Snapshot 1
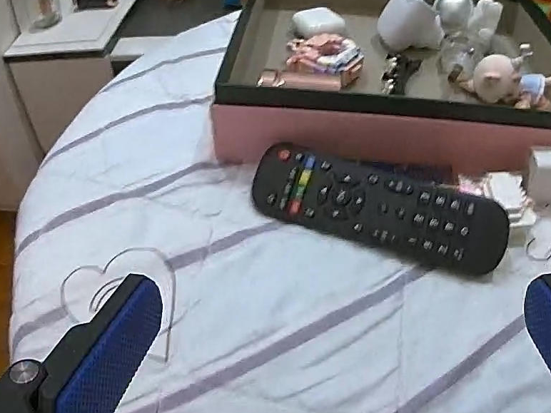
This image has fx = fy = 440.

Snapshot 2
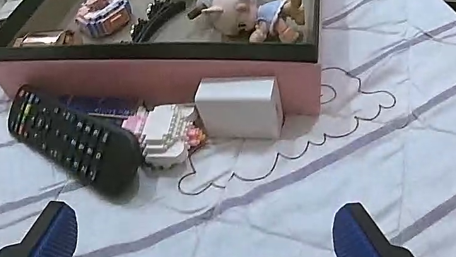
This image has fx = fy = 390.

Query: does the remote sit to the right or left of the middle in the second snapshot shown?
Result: left
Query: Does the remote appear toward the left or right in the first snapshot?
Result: right
